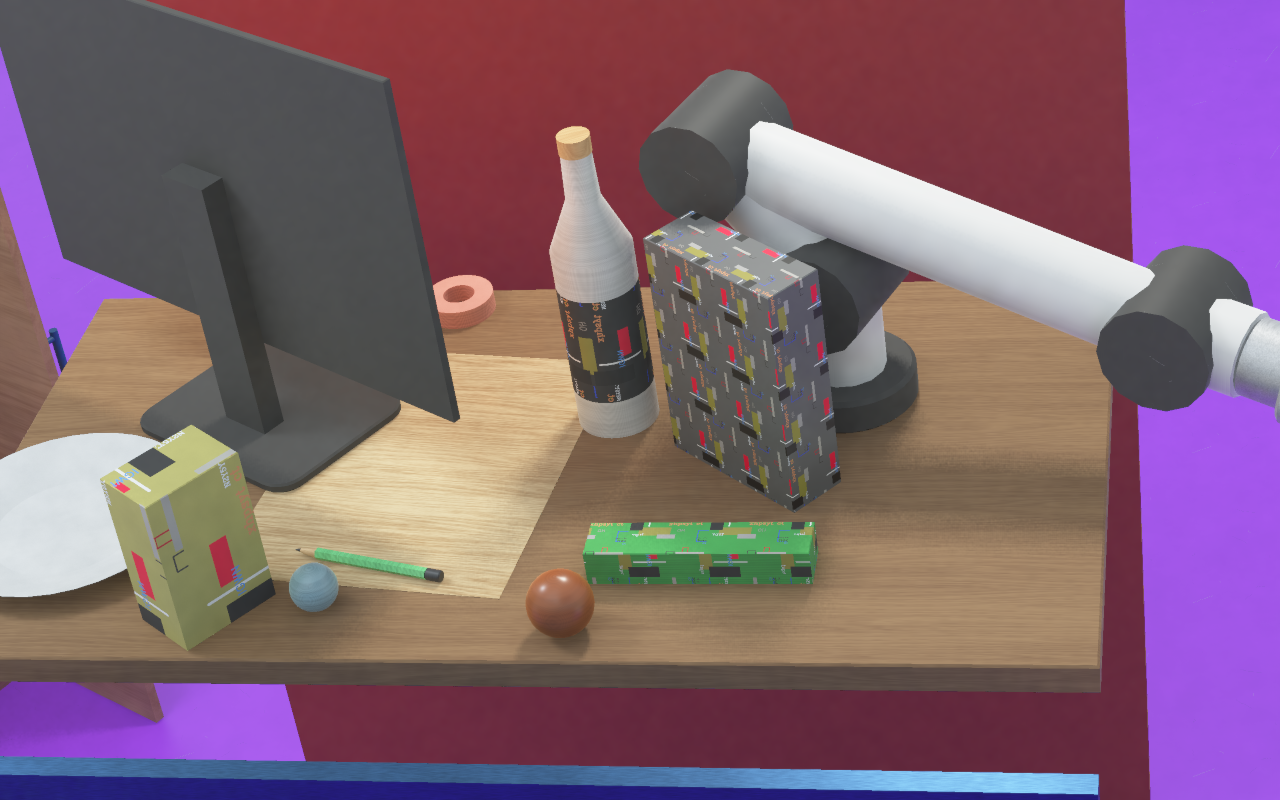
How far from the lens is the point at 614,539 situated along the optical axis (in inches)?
91.41

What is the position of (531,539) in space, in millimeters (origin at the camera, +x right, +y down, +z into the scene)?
(-96, 123, 2393)

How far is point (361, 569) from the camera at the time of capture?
7.839 ft

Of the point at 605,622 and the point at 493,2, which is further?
the point at 493,2

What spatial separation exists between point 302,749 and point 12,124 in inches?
83.43

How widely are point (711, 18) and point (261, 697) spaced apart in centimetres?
136.1

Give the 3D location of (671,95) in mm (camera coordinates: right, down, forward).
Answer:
(33, -316, 2806)

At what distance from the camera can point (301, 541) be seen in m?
2.435

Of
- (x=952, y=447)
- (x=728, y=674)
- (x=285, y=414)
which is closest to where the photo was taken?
(x=728, y=674)

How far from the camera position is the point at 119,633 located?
2.361 metres

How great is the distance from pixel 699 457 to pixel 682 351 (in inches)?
4.57

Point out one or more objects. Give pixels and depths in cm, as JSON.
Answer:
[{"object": "ball", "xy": [560, 603], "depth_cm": 223.9}]

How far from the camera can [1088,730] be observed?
10.574ft

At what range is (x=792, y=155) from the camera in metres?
2.369

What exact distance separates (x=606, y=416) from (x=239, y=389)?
13.92 inches

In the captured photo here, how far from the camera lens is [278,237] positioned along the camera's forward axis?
2.417 metres

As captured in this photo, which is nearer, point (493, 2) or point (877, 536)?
point (877, 536)

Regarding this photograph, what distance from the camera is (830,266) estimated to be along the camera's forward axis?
7.777 ft
